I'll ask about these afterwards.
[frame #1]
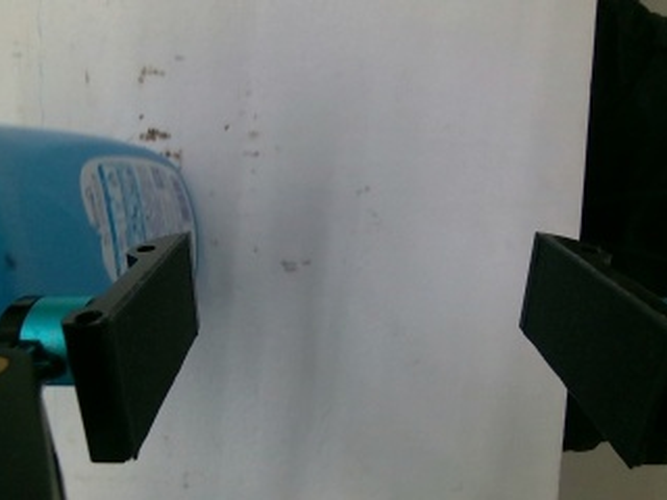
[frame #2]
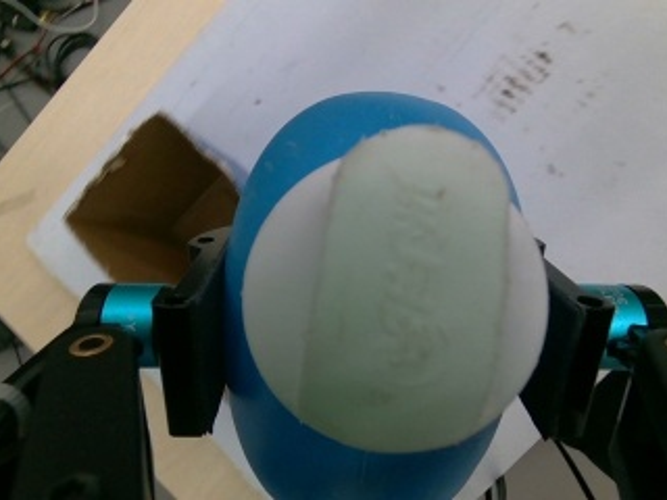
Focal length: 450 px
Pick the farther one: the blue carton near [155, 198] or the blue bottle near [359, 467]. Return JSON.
{"answer": "blue carton"}
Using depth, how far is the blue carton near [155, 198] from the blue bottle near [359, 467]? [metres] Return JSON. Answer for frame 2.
{"answer_m": 0.340}
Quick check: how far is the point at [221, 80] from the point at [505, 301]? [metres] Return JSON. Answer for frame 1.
{"answer_m": 0.202}
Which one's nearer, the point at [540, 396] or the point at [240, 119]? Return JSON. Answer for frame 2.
{"answer": "point at [540, 396]"}
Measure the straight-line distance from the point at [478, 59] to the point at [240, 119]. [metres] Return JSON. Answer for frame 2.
{"answer_m": 0.233}
